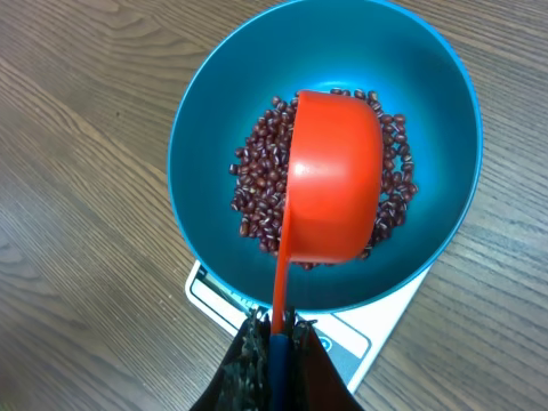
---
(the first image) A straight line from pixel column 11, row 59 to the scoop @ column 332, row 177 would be 19.2 inches long.
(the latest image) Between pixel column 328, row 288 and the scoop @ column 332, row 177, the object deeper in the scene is pixel column 328, row 288.
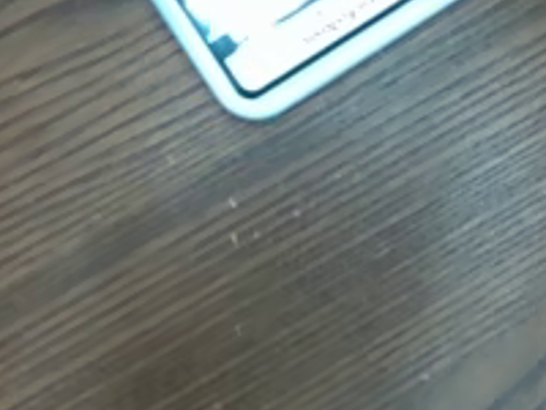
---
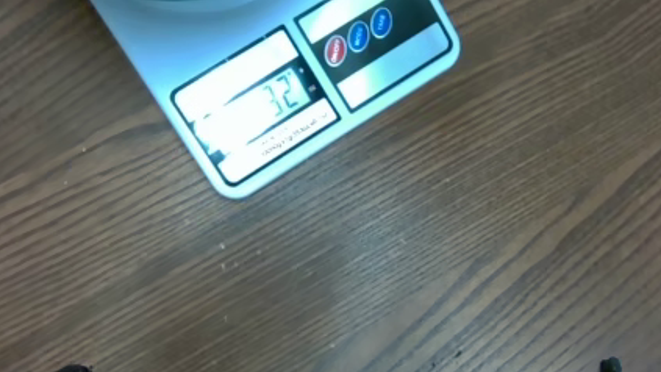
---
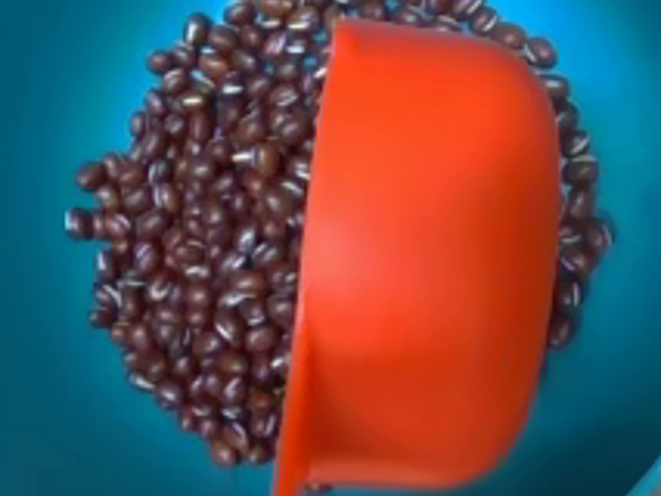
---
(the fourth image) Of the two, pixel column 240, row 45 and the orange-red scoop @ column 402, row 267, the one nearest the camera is the orange-red scoop @ column 402, row 267.
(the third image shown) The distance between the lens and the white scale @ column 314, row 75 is 10.4 inches.
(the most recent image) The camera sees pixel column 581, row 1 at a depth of 8.3 inches.
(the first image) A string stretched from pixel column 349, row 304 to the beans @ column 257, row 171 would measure 4.5 inches.
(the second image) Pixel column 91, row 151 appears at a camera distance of 11.2 inches.
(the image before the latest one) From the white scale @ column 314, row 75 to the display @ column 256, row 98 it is 1.3 inches.
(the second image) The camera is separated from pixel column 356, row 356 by 11.0 inches.
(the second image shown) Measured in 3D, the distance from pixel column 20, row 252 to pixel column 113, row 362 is 1.7 inches.
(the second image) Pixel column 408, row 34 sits 10.7 inches from the camera.
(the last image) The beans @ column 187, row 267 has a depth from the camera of 9.1 inches.
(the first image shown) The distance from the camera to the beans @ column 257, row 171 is 9.9 inches.
